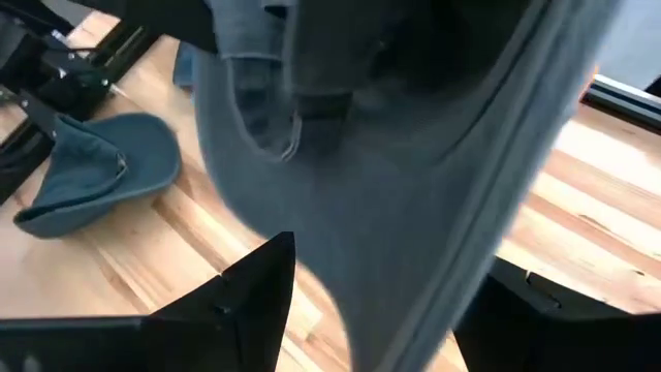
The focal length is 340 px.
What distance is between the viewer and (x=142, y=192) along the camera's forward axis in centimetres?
40.8

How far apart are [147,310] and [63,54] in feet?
1.44

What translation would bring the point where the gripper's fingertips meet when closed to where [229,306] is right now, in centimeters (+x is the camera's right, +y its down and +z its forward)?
(-3.0, 0.3, -4.9)

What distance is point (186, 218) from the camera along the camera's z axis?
1.446ft

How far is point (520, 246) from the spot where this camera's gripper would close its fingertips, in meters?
0.30

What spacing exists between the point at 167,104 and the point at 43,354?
552mm

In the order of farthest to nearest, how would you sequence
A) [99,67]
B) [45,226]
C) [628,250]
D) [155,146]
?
1. [99,67]
2. [155,146]
3. [45,226]
4. [628,250]

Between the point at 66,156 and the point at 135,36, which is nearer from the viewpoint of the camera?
the point at 66,156

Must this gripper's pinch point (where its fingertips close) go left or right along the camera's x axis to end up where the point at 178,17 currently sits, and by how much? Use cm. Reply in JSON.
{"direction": "left", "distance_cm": 7.7}

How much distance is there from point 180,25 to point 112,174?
0.40 m

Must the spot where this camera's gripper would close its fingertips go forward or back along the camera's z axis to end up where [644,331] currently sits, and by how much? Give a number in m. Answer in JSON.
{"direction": "back", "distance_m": 0.068}

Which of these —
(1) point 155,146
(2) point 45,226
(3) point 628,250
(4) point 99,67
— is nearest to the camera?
(3) point 628,250

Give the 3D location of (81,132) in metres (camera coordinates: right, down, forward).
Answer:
(-0.357, -0.076, 0.464)

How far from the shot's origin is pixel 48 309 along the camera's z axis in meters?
0.44

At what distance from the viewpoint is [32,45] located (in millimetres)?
466

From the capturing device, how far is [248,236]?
413 mm

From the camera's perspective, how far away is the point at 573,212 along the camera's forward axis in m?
0.34

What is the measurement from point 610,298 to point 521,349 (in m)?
0.34

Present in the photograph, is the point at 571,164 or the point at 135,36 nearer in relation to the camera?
the point at 571,164

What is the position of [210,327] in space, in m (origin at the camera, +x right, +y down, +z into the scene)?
(-0.018, 0.021, 0.049)

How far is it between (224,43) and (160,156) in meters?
0.38

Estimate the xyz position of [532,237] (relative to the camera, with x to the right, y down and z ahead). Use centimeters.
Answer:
(20.3, 5.2, 34.5)

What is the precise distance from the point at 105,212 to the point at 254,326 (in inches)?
19.36

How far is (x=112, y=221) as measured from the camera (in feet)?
1.52

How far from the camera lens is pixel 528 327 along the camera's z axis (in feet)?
0.20

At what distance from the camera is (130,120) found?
0.48 metres

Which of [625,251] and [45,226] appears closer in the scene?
[625,251]
